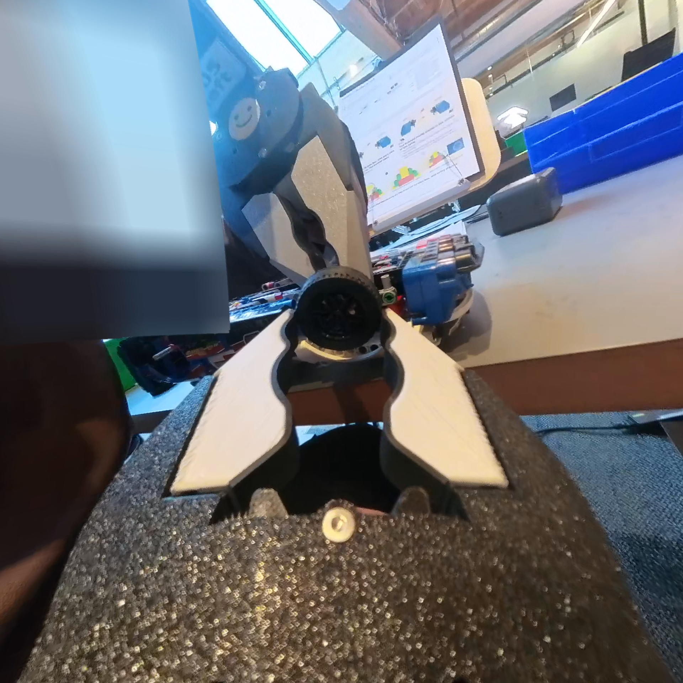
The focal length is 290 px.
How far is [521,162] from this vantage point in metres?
1.452

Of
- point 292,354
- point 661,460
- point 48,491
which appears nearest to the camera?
point 292,354

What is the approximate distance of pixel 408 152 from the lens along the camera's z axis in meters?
0.641

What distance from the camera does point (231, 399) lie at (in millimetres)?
83

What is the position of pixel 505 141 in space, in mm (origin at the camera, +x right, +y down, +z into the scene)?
(941, -1149, 1642)

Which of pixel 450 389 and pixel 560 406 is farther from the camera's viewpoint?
pixel 560 406

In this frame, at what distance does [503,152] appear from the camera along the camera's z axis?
1.538 meters

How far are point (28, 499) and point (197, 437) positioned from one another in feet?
0.561

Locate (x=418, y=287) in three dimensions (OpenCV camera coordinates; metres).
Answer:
(0.039, -0.027, 0.144)

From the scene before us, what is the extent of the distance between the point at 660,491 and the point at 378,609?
3.080ft

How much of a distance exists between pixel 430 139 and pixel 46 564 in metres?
0.800

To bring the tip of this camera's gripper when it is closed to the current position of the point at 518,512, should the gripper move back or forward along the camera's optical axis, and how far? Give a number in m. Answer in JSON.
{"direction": "back", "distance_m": 0.095}

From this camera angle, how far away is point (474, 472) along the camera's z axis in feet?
0.213

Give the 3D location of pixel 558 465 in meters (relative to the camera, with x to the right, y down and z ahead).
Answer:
(0.050, 0.029, 0.066)

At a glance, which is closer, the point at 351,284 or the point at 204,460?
the point at 204,460

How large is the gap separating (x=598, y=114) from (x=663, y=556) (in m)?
0.822

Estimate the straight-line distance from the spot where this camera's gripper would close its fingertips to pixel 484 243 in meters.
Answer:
0.290

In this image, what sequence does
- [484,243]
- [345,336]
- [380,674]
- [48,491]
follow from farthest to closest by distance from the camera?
[484,243] → [48,491] → [345,336] → [380,674]

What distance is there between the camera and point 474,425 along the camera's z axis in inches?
2.98

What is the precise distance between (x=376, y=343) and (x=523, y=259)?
18.0 cm

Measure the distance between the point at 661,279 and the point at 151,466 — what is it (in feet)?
0.704

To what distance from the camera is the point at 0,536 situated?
0.460 ft

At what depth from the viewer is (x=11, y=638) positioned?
126mm

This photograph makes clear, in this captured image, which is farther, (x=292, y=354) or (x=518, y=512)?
(x=292, y=354)

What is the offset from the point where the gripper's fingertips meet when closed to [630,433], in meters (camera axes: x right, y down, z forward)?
(0.758, 0.254, 0.599)

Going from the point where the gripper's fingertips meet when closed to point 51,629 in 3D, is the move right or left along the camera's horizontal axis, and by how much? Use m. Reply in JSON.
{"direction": "left", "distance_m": 0.043}

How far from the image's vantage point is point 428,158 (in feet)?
2.029
